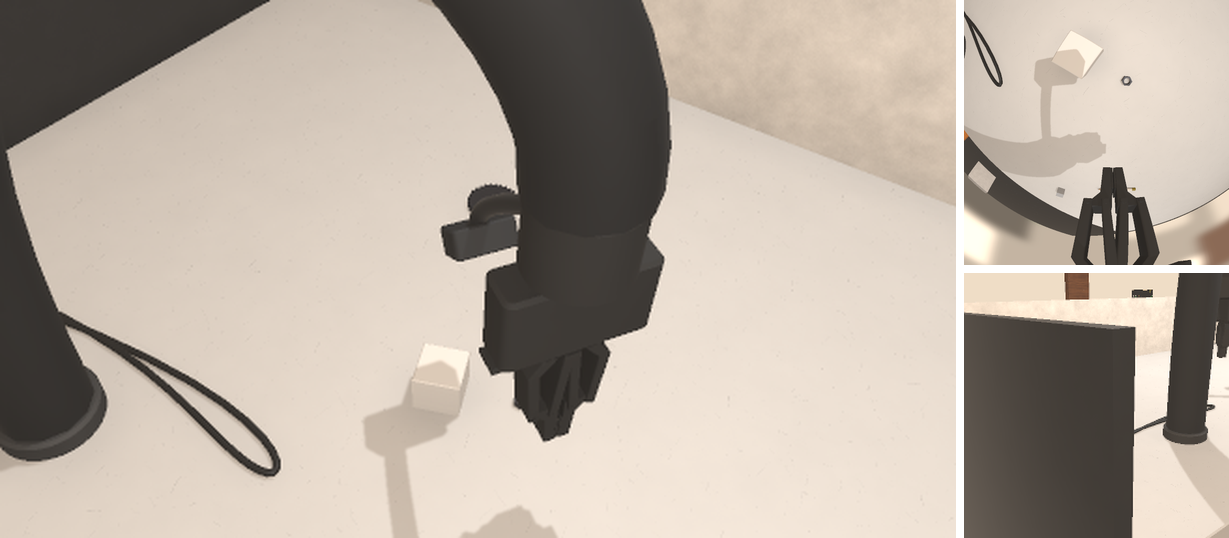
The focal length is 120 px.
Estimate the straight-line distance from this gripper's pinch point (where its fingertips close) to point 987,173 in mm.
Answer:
2484

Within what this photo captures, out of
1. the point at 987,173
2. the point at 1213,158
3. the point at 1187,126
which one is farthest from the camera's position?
the point at 987,173

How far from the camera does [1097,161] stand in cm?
25.1

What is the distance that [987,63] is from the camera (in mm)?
139

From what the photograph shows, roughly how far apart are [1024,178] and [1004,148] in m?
0.12

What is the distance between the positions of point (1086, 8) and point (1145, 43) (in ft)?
0.31

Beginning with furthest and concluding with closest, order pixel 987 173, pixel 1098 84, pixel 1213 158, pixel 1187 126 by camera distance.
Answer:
pixel 987 173, pixel 1213 158, pixel 1187 126, pixel 1098 84

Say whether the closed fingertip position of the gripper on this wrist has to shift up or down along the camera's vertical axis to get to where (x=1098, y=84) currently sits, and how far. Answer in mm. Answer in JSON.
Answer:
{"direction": "up", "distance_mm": 113}

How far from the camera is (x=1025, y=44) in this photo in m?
0.13

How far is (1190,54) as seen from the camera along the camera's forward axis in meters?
0.12

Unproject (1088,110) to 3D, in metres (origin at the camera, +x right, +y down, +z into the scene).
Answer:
(-0.013, -0.035, 0.189)

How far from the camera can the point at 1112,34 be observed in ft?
0.41

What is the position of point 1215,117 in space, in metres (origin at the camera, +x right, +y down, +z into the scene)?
(0.255, -0.032, 0.174)

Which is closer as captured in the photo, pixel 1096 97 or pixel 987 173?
pixel 1096 97

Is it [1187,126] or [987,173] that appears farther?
[987,173]

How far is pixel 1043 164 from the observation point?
27.0 centimetres

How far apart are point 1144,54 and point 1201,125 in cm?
18.4

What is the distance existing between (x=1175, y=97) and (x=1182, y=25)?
0.12 m

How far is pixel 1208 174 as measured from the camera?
0.28 metres

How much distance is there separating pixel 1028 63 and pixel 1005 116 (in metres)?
0.12

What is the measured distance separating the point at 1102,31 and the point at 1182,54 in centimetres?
12.3

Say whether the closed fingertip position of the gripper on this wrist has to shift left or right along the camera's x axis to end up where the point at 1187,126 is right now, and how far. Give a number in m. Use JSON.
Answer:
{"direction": "right", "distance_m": 0.161}

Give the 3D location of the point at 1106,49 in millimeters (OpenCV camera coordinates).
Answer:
(12, -112, 137)

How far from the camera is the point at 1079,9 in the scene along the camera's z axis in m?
0.10

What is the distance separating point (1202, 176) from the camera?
289 millimetres

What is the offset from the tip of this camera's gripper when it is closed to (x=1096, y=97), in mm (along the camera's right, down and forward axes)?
(-18, -98, 48)
